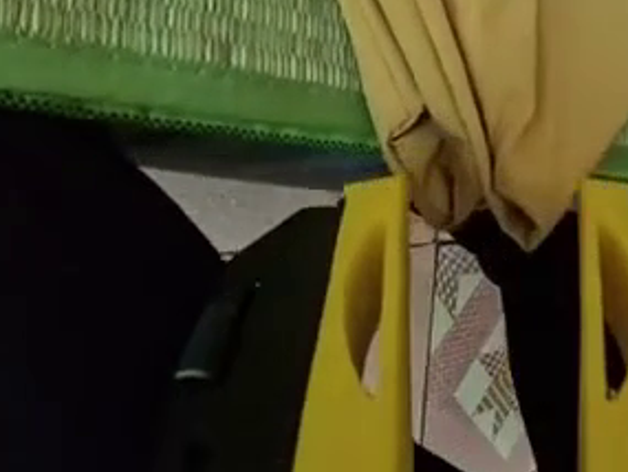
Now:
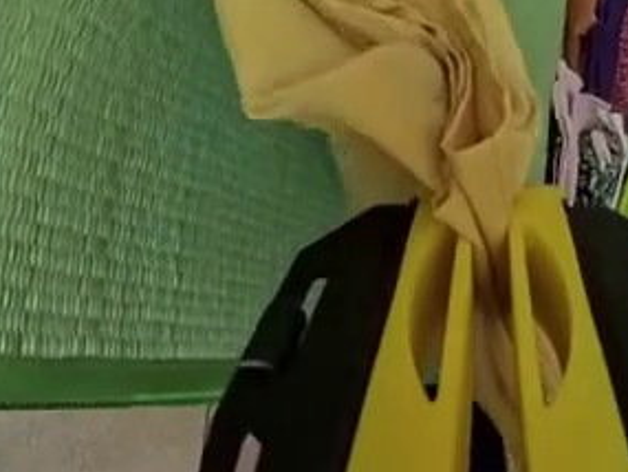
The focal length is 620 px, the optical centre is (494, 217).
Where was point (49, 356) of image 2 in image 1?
[264, 72]
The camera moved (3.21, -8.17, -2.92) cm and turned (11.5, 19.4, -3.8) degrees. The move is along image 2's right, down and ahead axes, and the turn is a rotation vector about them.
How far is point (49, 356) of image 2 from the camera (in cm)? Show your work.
Same point in image 1: (264, 72)
Lens distortion: too large to triangulate
Depth by eye ≈ 23.1 cm
